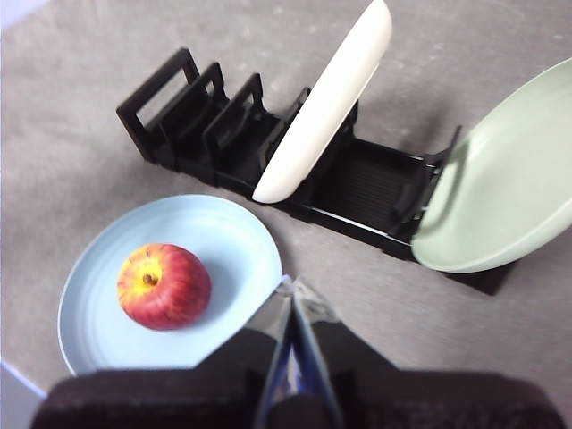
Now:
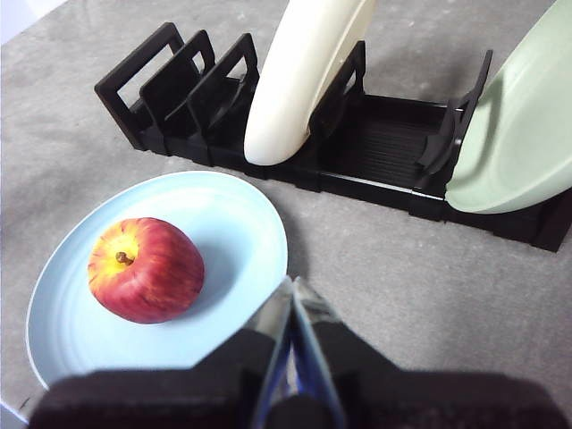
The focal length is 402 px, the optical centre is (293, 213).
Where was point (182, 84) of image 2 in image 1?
[194, 109]
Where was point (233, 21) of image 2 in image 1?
[239, 37]
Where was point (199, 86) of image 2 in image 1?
[214, 123]
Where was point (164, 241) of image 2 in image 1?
[184, 269]
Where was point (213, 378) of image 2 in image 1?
on the gripper
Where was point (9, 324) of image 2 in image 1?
[35, 318]
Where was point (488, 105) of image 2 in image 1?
[455, 163]
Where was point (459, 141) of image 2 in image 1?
[426, 208]
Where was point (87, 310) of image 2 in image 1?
[107, 312]
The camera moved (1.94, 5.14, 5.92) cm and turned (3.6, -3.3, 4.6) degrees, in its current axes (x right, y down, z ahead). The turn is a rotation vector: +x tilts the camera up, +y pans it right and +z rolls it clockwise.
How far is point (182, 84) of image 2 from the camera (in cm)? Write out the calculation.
Same point in image 1: (194, 109)
Lens distortion: small
Corrected for the turn = (194, 109) rotated by (-3.6, 3.3, -4.6) degrees = (213, 144)
Disparity in y = 144 − 84 = 60 px
Pixels from centre = 144 − 213 = -69 px
Depth = (focal length × move down − pixels from centre × move ahead) ÷ disparity = (402 × 5.14 − (-69) × 5.92) ÷ 60 = (2066.28 − (-408.48)) ÷ 60 = 2474.76 ÷ 60 = 41.2 cm
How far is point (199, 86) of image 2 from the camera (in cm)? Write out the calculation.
Same point in image 1: (214, 123)
Lens distortion: small
Corrected for the turn = (214, 123) rotated by (-3.6, 3.3, -4.6) degrees = (233, 155)
Disparity in y = 155 − 86 = 69 px
Pixels from centre = 155 − 213 = -58 px
Depth = (focal length × move down − pixels from centre × move ahead) ÷ disparity = (402 × 5.14 − (-58) × 5.92) ÷ 69 = (2066.28 − (-343.36)) ÷ 69 = 2409.64 ÷ 69 = 34.9 cm
